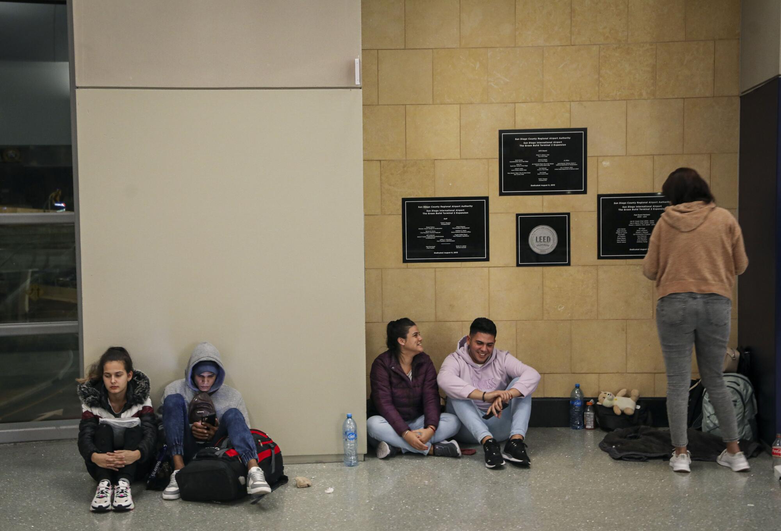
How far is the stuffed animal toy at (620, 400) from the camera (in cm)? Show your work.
Endpoints: (597, 398), (638, 399)
Physical size: about 30.0 cm
Size in the image = sqrt((638 - 597)^2 + (399 - 398)^2) = 41 px
Focal length: about 690 px
Depth = focal length * physical size / size in the image = 690 * 30.0 / 41 = 504.9 cm
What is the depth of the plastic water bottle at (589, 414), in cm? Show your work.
Endpoints: (589, 400), (589, 429)
Physical size: about 21.3 cm
Size in the image = 429 - 400 = 29 px
Depth = focal length * physical size / size in the image = 690 * 21.3 / 29 = 506.8 cm
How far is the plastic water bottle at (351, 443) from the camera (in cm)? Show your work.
Endpoints: (349, 413), (350, 466)
Physical size: about 33.6 cm
Size in the image = sqrt((350 - 349)^2 + (466 - 413)^2) = 53 px
Depth = focal length * physical size / size in the image = 690 * 33.6 / 53 = 437.4 cm
